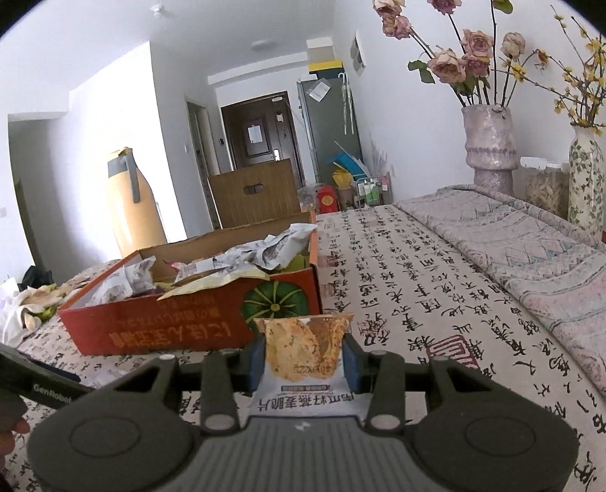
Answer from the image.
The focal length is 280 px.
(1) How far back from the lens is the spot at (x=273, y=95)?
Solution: around 4076 millimeters
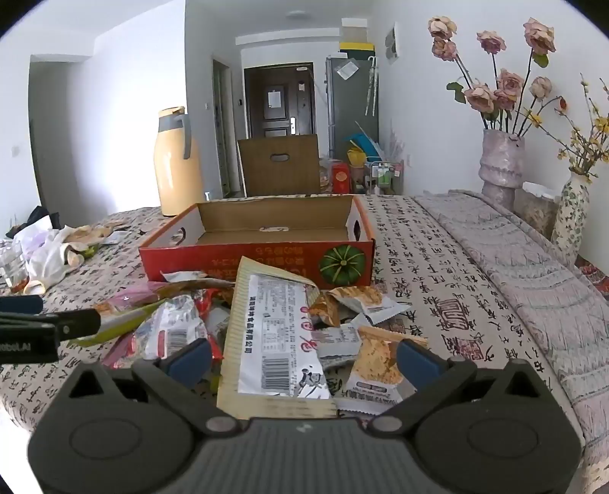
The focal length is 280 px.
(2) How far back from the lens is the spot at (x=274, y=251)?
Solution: around 345 millimeters
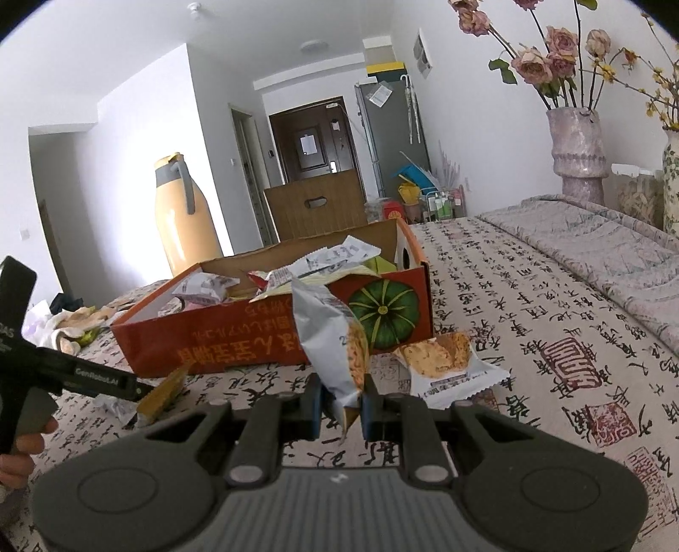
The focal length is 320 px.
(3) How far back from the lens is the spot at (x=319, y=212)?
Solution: around 1258 millimeters
